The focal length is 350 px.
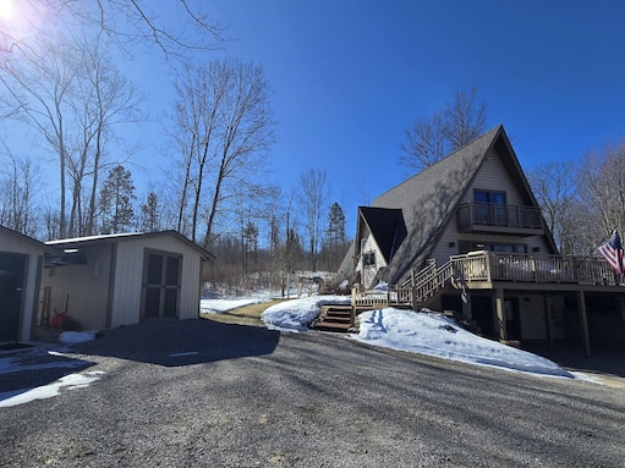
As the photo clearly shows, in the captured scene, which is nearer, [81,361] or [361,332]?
[81,361]

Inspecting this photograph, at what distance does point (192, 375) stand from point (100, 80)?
2359cm

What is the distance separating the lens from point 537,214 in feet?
57.7

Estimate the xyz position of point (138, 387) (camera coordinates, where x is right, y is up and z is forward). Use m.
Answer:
(-2.42, -2.14, 4.56)

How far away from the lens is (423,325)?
11539 mm

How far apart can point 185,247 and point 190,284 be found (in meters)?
1.35

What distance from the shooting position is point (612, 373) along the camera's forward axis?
11548 millimetres

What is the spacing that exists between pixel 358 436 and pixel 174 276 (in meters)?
10.0

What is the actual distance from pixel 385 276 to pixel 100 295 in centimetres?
1246

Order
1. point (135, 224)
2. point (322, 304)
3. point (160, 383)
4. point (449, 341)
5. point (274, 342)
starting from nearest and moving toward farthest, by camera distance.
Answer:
point (160, 383) → point (274, 342) → point (449, 341) → point (322, 304) → point (135, 224)

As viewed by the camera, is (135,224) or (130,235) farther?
(135,224)

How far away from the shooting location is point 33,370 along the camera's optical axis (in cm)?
528

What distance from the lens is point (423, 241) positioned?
16.6m

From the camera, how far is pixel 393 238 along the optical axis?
1958 cm

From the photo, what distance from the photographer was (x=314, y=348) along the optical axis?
8.57 metres

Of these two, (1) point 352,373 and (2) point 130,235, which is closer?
(1) point 352,373

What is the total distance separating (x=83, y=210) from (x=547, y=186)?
39.8 m

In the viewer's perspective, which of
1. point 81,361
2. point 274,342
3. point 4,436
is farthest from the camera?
point 274,342

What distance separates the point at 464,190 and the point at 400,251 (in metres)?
3.94

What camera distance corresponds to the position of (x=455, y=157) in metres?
19.6

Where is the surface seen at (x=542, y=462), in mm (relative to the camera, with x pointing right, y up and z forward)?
(1944, -1958, 3076)

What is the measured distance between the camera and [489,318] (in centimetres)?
1635

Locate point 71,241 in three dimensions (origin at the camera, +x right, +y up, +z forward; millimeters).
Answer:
(-7771, -239, 10661)
